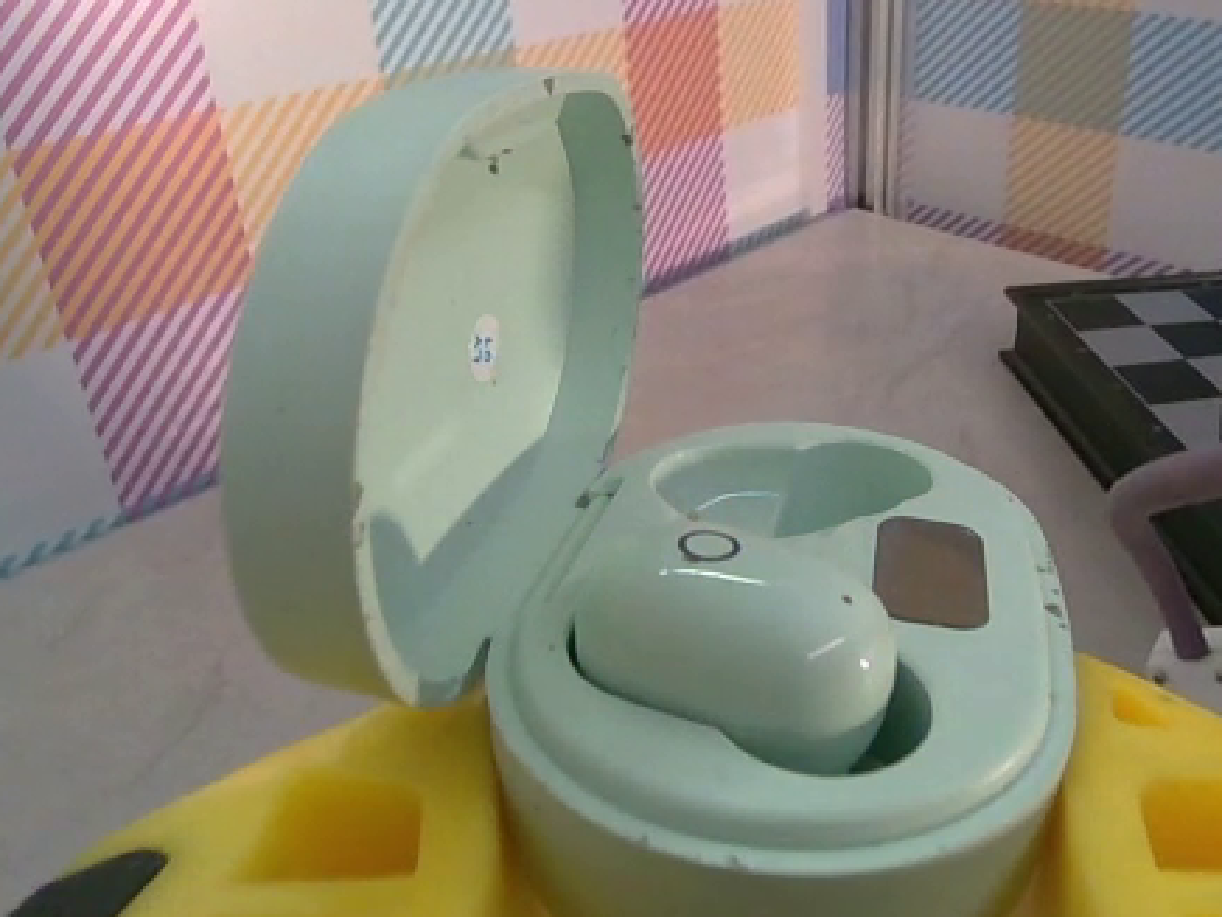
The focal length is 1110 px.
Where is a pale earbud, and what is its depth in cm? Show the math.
Position in the image: (752, 637)
Endpoints: (593, 571), (888, 702)
Span in the image = √((888 − 593)² + (702 − 571)²) = 323 px
Real span ≈ 2.0 cm
Distance = focal length × real span / span in the image = 1110 × 2.0 / 323 = 6.9 cm
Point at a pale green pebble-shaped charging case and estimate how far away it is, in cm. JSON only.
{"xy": [421, 497], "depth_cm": 8.1}
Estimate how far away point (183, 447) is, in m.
0.539
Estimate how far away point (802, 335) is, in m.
0.669
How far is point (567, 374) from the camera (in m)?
0.107
